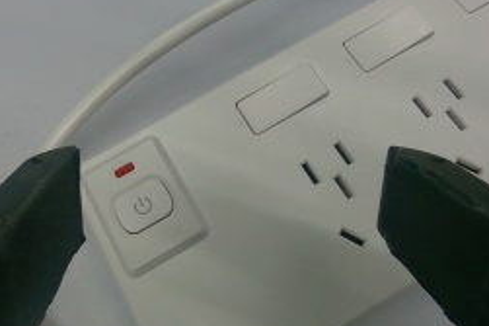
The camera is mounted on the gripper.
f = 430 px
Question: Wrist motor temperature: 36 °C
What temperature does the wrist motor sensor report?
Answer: The wrist motor is at 36 °C.

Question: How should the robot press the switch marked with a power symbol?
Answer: Gently, with one closed fingertip.

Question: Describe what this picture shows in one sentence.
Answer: A white power strip with sockets, a power button and a red indicator lies on a pale surface, with two dark gripper fingers at the edges of the view.

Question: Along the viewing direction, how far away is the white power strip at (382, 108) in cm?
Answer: Around 14.0 centimeters.

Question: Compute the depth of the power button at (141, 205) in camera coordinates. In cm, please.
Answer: Around 13.5 centimeters.

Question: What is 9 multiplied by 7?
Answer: 9 multiplied by 7 is 63.

